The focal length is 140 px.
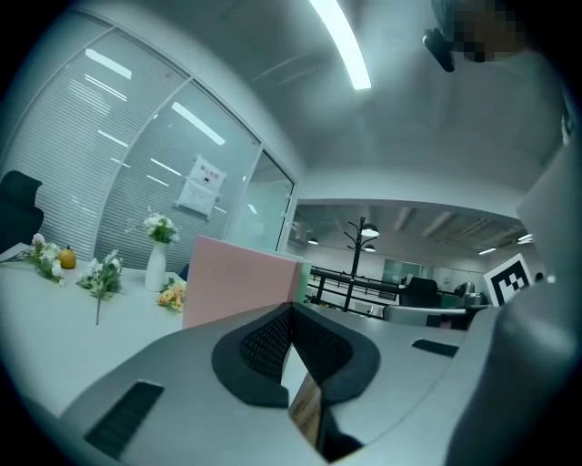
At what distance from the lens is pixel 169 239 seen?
512 mm

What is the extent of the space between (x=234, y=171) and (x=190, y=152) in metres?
0.495

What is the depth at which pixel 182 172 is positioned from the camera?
927mm

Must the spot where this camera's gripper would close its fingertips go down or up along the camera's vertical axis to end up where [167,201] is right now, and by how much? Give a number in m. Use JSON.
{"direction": "up", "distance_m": 0.329}

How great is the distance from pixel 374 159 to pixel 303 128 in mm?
1366

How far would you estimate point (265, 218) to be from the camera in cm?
197.1

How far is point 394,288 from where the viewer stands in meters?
1.358

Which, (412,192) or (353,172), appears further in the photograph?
(353,172)

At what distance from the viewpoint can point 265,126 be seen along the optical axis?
157.2 centimetres

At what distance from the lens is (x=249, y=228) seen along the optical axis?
1.765 m

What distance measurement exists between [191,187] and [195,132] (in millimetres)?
525

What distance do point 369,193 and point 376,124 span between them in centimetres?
127.0

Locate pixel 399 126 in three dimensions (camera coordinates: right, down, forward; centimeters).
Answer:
(182.2, -181.4, 153.4)

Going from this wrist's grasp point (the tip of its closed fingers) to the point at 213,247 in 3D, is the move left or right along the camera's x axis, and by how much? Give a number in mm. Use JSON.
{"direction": "left", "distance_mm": 157}

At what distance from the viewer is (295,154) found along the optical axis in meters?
2.210

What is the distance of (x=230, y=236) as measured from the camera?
1431 mm

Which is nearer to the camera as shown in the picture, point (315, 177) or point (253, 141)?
point (253, 141)

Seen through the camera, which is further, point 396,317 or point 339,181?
point 339,181

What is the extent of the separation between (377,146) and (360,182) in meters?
0.850

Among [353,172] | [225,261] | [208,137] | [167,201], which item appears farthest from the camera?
[353,172]

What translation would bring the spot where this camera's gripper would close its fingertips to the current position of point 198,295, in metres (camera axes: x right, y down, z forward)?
(-0.196, 0.071, 0.134)

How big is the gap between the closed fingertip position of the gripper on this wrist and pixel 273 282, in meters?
0.097

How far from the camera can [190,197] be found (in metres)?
1.024

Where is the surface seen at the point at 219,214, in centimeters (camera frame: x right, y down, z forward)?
(-70.4, -22.0, 130.3)

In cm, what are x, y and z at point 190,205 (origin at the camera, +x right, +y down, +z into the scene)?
(-85.5, -26.7, 103.4)

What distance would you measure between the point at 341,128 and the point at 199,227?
8.766 ft

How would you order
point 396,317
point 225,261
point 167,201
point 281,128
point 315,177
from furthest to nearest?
point 315,177 > point 281,128 > point 167,201 > point 225,261 > point 396,317
